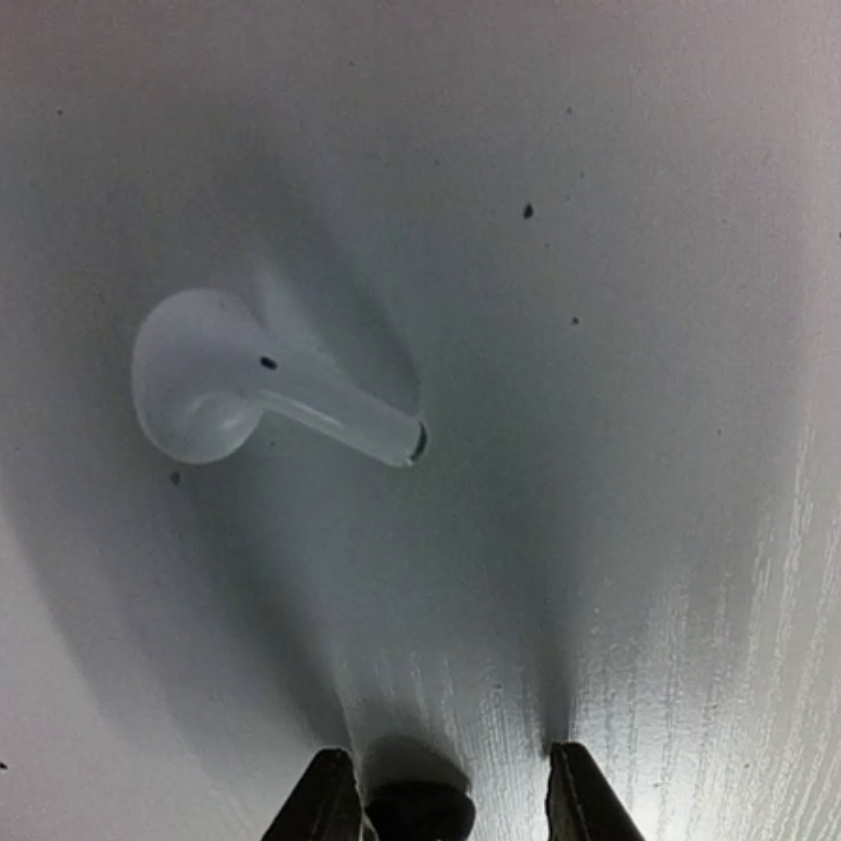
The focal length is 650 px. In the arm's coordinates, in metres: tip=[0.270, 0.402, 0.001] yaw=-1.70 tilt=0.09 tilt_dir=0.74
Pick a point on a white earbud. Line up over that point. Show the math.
White earbud: at (263, 385)
Spot straight below the gripper: (453, 761)
Offset right in the image ≈ -0.019 m
Offset up in the image ≈ 0.066 m
Image right, in the arm's axes = (cos(yaw), sin(yaw)) = (cos(-1.70), sin(-1.70)) = (-0.129, -0.992)
Image up, in the arm's axes = (-sin(yaw), cos(yaw)) = (0.992, -0.129)
Move = offset right · image right + offset up · image up = -0.019 · (-0.129, -0.992) + 0.066 · (0.992, -0.129) = (0.068, 0.010) m
Goal = tip + move = (0.270, 0.402) + (0.068, 0.010) = (0.338, 0.412) m
Length of the move = √(0.068² + 0.010²) = 0.069 m
Lined up before the move (within 0.02 m)? 0.069 ≥ 0.02, so no
